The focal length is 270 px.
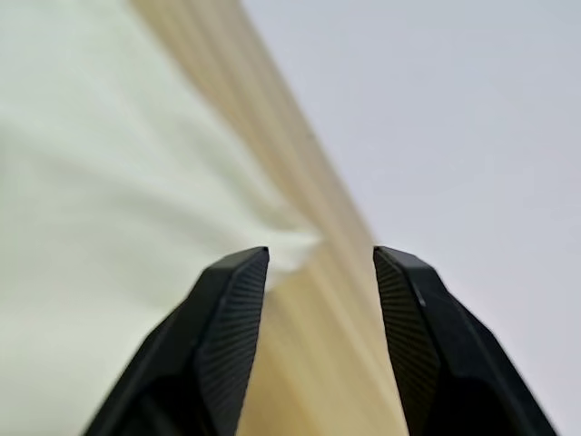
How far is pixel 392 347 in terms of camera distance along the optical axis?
0.08m

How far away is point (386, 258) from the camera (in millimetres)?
83

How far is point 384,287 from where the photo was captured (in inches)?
3.26

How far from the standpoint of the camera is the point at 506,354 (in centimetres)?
6.0

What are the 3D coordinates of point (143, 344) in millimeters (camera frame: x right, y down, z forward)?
(-33, 24, 60)

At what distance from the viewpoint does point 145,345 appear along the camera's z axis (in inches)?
2.34

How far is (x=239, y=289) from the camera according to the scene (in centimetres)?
7.1

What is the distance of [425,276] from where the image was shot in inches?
2.73

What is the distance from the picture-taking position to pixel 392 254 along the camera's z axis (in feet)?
0.27

